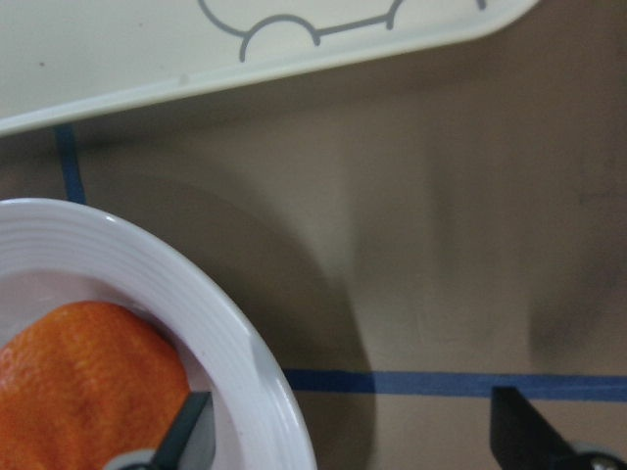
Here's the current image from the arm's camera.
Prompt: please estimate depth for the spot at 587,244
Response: 15.2 cm

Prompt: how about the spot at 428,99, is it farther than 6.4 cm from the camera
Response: yes

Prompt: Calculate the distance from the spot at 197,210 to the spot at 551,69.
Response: 13.9 cm

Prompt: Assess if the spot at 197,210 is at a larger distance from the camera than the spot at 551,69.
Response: yes

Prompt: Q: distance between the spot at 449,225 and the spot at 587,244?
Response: 4.5 cm

